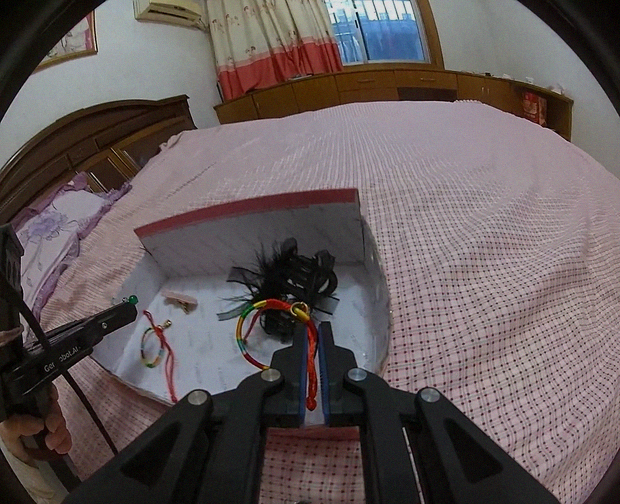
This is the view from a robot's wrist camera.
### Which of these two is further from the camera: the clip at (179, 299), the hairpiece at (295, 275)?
The clip

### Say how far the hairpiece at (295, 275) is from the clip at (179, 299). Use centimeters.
15.6 cm

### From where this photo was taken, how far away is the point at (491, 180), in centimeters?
26.9 cm

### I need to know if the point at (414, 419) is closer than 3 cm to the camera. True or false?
False

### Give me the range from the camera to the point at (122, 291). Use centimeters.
21.9 cm

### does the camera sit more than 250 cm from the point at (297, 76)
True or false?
False

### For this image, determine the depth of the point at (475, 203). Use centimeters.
23.9 cm

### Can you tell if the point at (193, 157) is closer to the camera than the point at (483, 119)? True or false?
False

